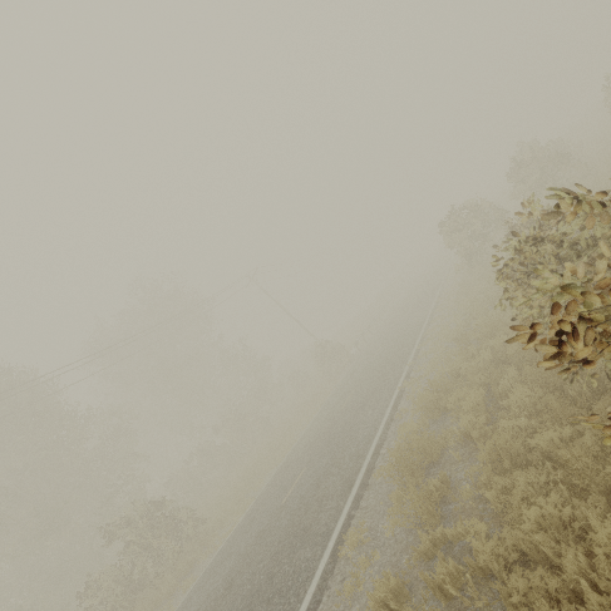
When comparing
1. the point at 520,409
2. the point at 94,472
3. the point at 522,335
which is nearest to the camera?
the point at 522,335

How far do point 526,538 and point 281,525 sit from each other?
7780 mm

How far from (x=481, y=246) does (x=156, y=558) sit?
20347mm

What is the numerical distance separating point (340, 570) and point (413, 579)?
2.02 metres

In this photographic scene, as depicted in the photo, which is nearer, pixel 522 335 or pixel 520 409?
pixel 522 335

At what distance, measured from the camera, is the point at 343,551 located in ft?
23.7

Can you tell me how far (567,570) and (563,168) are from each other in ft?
70.8

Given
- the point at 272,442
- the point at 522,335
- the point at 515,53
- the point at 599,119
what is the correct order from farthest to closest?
the point at 515,53, the point at 599,119, the point at 272,442, the point at 522,335

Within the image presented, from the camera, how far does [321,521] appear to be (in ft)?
29.1

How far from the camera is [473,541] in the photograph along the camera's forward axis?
15.4ft

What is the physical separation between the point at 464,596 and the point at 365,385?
13.0 meters

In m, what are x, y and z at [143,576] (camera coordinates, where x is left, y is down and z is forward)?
(6.58, 11.09, 15.60)

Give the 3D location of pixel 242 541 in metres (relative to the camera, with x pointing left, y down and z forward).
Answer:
(1.92, 7.31, 11.80)

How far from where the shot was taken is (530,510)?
4328mm

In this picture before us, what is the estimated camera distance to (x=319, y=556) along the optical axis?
300 inches

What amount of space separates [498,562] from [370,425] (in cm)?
787

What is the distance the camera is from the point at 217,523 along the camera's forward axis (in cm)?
1650

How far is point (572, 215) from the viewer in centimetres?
303

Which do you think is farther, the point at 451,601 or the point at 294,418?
the point at 294,418

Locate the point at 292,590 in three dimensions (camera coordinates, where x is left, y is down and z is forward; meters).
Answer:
(0.24, 5.47, 7.20)
